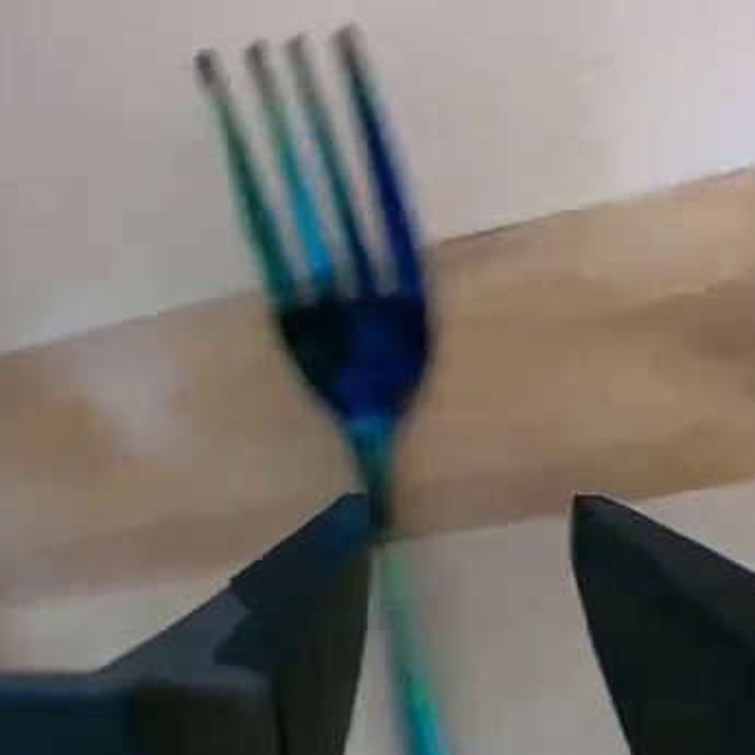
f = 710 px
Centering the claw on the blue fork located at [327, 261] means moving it 2.3 cm to the left and 3.8 cm up.
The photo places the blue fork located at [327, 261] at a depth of 11.1 cm.
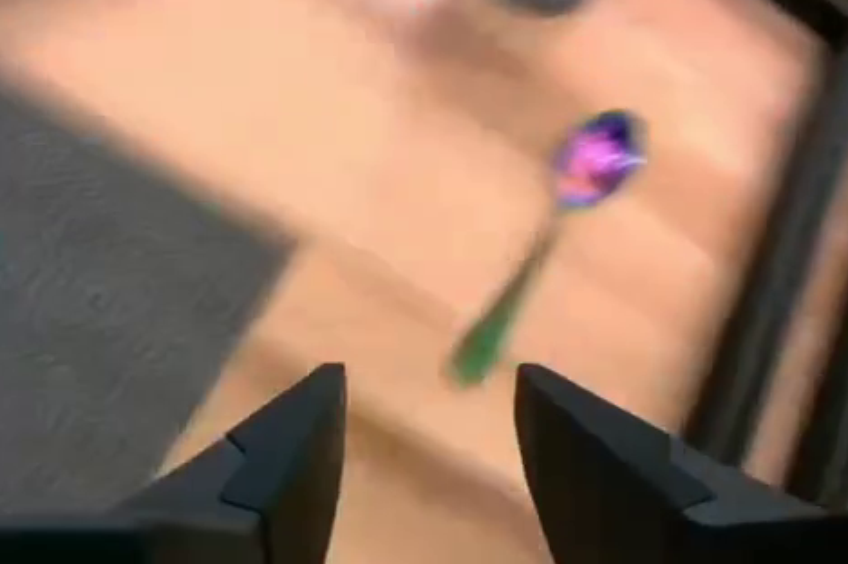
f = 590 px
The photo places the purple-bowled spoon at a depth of 26.3 cm.
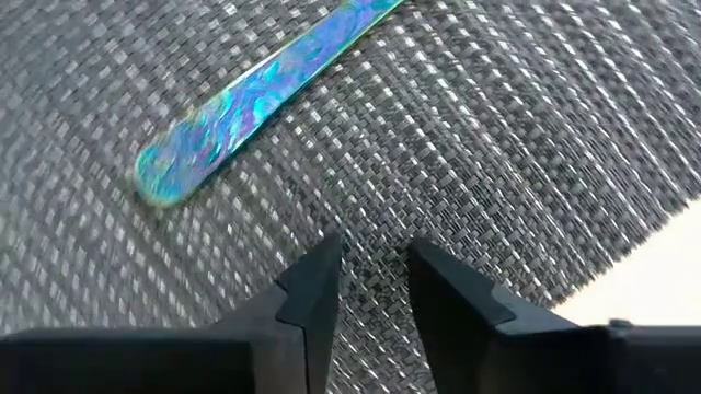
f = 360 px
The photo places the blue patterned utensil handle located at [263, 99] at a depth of 10.8 cm.
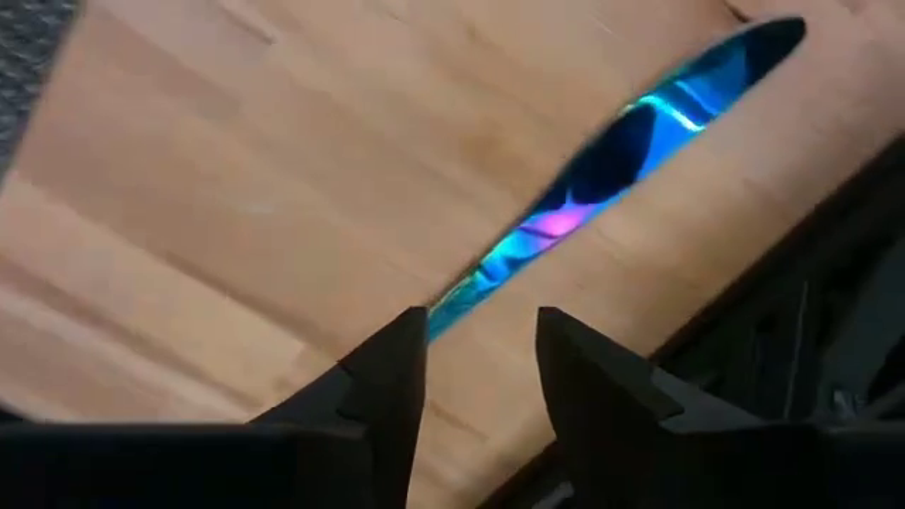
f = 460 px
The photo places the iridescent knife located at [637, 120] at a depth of 14.1 cm.
